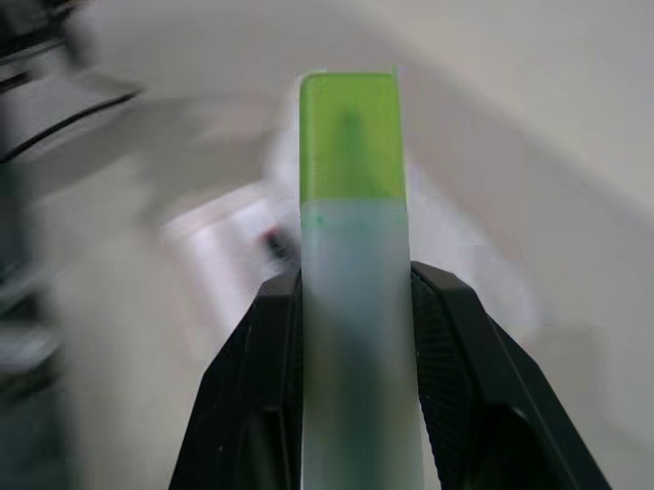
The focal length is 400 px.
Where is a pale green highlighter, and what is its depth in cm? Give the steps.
Pixel: (362, 415)
Opposite edges: (303, 282), (409, 281)
Apparent size = √((409 − 303)² + (282 − 281)²) = 106 px
True size ≈ 2.3 cm
Distance from the camera = focal length × true size ÷ apparent size = 400 × 2.3 ÷ 106 = 8.7 cm
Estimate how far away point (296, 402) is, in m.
0.067
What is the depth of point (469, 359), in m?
0.062
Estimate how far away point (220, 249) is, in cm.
29.5
